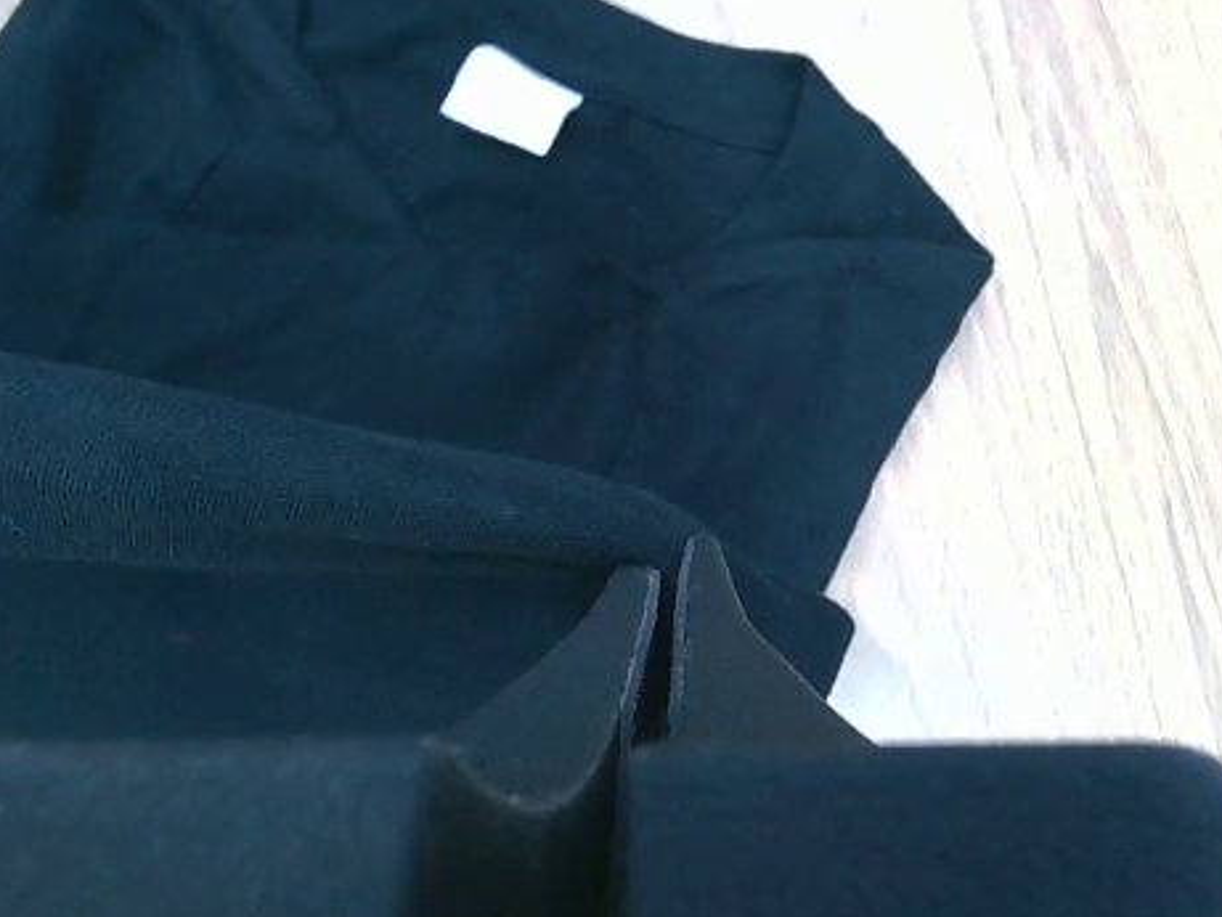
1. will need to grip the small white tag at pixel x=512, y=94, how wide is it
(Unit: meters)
0.022 m
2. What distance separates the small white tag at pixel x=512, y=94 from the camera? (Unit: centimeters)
29.5 cm
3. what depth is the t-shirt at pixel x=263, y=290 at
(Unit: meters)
0.285 m
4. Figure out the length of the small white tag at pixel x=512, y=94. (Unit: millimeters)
33 mm
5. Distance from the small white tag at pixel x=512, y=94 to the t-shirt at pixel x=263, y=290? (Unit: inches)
3.5 in
